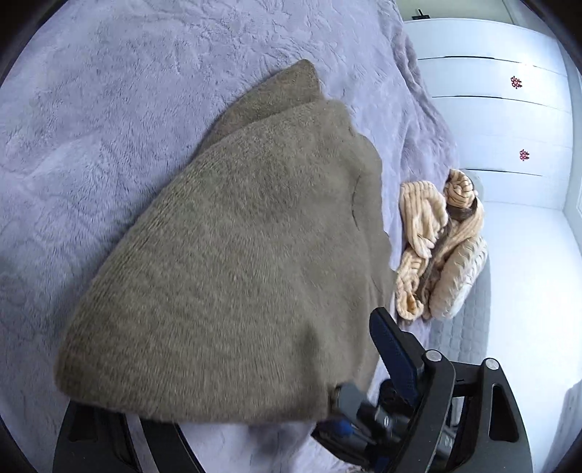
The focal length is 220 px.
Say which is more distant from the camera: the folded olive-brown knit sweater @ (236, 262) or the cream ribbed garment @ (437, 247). the cream ribbed garment
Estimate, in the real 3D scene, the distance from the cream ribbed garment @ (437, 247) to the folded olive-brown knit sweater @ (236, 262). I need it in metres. 0.688m
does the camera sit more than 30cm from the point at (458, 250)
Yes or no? yes
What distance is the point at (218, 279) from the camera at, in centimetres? 9.6cm
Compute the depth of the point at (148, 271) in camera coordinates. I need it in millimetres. 71mm
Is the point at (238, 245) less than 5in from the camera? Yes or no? yes
